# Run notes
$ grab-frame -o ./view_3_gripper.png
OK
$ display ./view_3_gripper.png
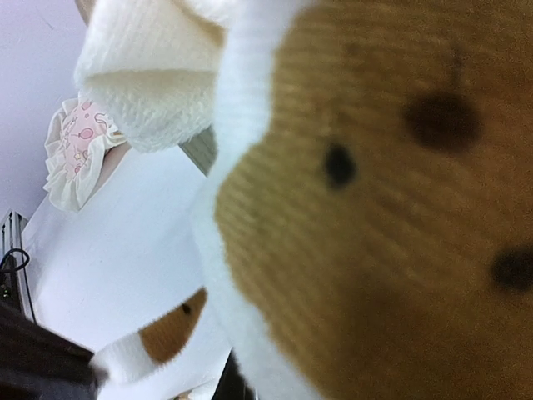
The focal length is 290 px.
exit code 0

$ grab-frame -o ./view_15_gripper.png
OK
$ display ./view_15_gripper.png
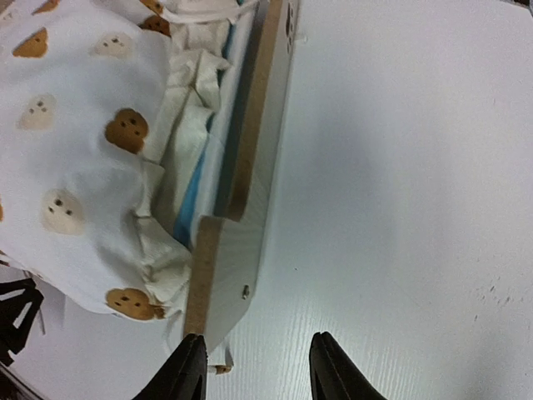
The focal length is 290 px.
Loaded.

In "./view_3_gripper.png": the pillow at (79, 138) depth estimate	294 mm
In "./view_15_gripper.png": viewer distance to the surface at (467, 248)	227 mm
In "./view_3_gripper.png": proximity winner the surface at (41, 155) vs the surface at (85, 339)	the surface at (85, 339)
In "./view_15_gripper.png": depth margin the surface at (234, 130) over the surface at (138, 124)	40 mm
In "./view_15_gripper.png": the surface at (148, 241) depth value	198 mm
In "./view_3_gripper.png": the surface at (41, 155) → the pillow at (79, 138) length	161 mm
